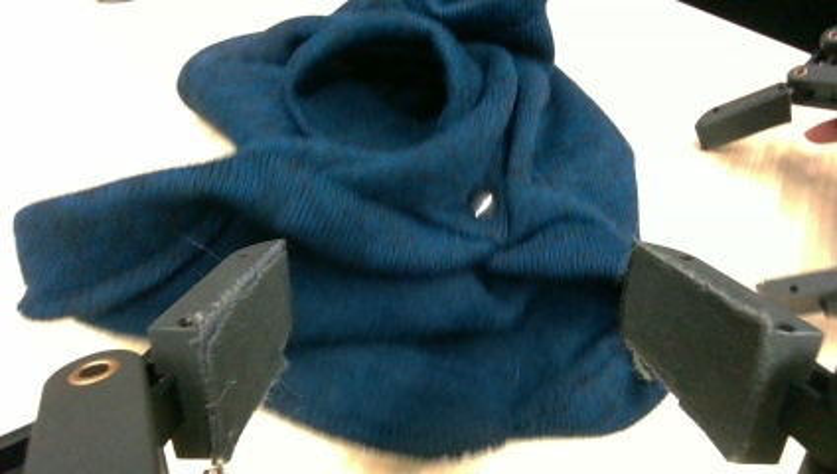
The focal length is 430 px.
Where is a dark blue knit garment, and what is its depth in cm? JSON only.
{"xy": [415, 228], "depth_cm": 16.3}
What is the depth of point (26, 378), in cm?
14.5
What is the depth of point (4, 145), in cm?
19.3
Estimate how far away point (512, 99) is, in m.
0.182
